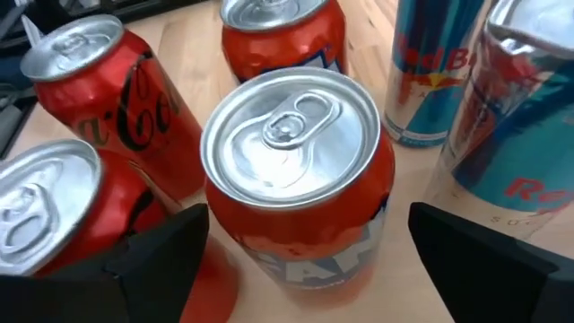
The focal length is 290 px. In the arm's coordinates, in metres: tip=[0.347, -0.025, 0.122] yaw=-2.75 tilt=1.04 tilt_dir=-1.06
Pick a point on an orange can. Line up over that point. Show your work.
Orange can: at (296, 180)
Spot straight below the gripper: (311, 213)
Error right in the image ≈ -0.001 m
Error up in the image ≈ -0.006 m, after correcting for the viewing angle (in raw pixels, the point is above the landing spot)
Image right, in the arm's axes = (cos(yaw), sin(yaw)) = (cos(-2.75), sin(-2.75)) = (-0.924, -0.382)
Image up, in the arm's axes = (-sin(yaw), cos(yaw)) = (0.382, -0.924)
Move = error right × image right + error up × image up = -0.001 × (-0.924, -0.382) + (-0.006) × (0.382, -0.924) = (-0.001, 0.006) m
Target = tip + move = (0.347, -0.025) + (-0.001, 0.006) = (0.346, -0.019) m
Distance to move = √((-0.001)² + 0.006²) = 0.006 m
Lined up to begin with (within 0.02 m)? 0.006 < 0.02, so yes
